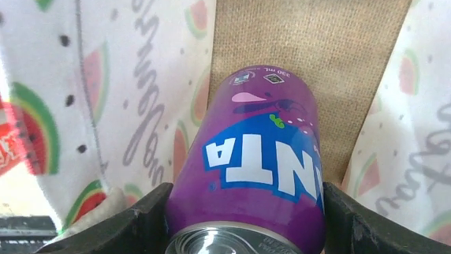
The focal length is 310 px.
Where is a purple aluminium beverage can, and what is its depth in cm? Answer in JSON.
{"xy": [245, 218], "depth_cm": 9.7}
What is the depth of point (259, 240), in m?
0.10
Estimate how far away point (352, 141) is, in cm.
23.6
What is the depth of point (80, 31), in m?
0.10
